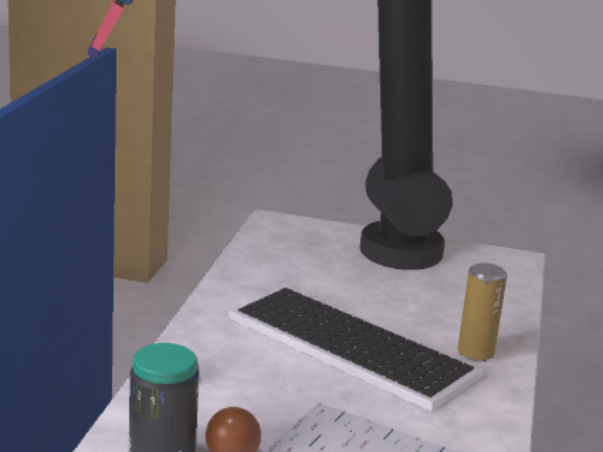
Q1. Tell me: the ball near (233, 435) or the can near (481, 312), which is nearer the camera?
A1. ball

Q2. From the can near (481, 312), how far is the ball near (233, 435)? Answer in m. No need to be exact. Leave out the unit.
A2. 0.5

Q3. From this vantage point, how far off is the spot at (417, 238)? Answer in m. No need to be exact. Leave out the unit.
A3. 1.9

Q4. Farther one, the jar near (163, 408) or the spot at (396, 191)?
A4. spot at (396, 191)

